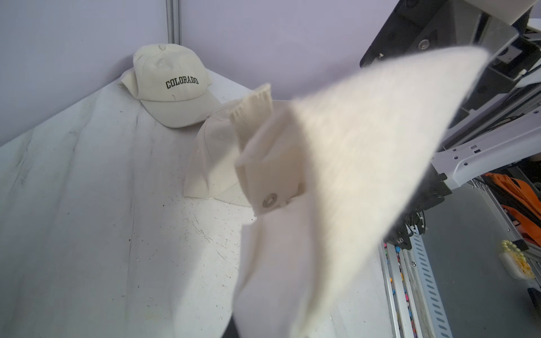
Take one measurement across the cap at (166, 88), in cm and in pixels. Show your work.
Actual size ≈ 17.8 cm
Endpoints: (145, 107), (199, 60)
Size in pixels = √((199 − 145)² + (107 − 60)²) = 72 px
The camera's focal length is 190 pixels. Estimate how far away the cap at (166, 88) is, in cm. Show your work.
Distance = focal length × actual size / size in pixels = 190 × 17.8 / 72 = 47.0 cm
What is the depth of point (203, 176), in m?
0.34
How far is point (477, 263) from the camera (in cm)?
49.7
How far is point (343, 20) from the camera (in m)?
0.51
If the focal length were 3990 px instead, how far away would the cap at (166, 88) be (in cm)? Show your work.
Distance = focal length × actual size / size in pixels = 3990 × 17.8 / 72 = 986.4 cm
